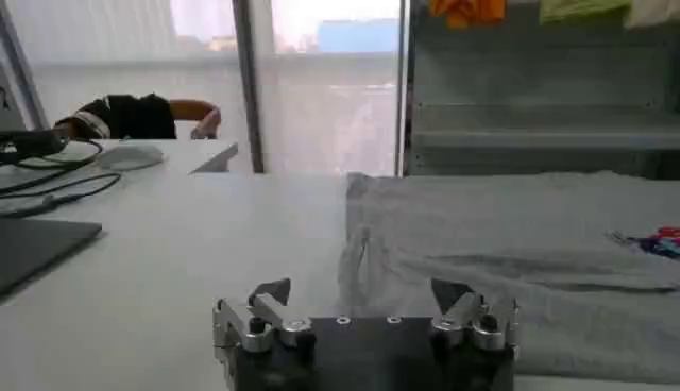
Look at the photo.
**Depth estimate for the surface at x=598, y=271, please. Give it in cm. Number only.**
28.7

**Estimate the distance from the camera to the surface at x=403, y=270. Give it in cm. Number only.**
29.6

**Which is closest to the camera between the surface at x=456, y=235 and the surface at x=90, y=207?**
surface at x=456, y=235

